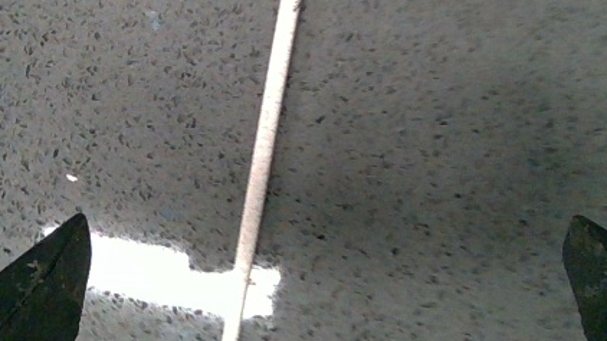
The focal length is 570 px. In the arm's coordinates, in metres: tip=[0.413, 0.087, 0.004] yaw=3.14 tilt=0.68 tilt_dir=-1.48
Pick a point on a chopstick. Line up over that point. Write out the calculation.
Chopstick: at (266, 154)
Going straight down, the gripper lands at: (312, 209)
Offset right in the image ≈ -0.016 m
Offset up in the image ≈ 0.019 m
Image right, in the arm's axes = (cos(yaw), sin(yaw)) = (cos(3.14), sin(3.14)) = (-1.000, 0.002)
Image up, in the arm's axes = (-sin(yaw), cos(yaw)) = (-0.002, -1.000)
Move = offset right × image right + offset up × image up = -0.016 × (-1.000, 0.002) + 0.019 × (-0.002, -1.000) = (0.016, -0.019) m
New position = tip + move = (0.413, 0.087) + (0.016, -0.019) = (0.429, 0.068) m
Distance to move = √(0.016² + (-0.019)²) = 0.025 m
Lined up before moving (within 0.02 m)? 0.025 ≥ 0.02, so no
